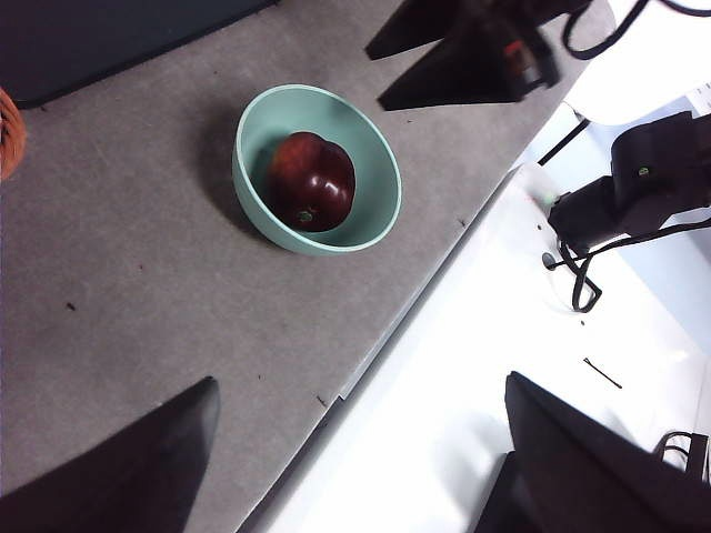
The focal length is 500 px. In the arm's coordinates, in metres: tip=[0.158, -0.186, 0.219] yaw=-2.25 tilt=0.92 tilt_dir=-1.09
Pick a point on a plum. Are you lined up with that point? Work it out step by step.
Plum: pixel (313, 181)
Where the gripper would land if lowered straight down: (197, 461)
Error right in the picture ≈ 0.036 m
Error up in the picture ≈ 0.163 m
Picture right, in the arm's axes = (cos(yaw), sin(yaw)) = (cos(-2.25), sin(-2.25)) = (-0.628, -0.778)
Picture up, in the arm's axes = (-sin(yaw), cos(yaw)) = (0.778, -0.628)
Move = error right * picture right + error up * picture up = 0.036 * (-0.628, -0.778) + 0.163 * (0.778, -0.628) = (0.104, -0.130) m
Goal = tip + move = (0.158, -0.186) + (0.104, -0.130) = (0.262, -0.316) m
Length of the move = sqrt(0.104^2 + (-0.130)^2) = 0.166 m
Lined up (within 0.02 m)? 0.166 >= 0.02, so no
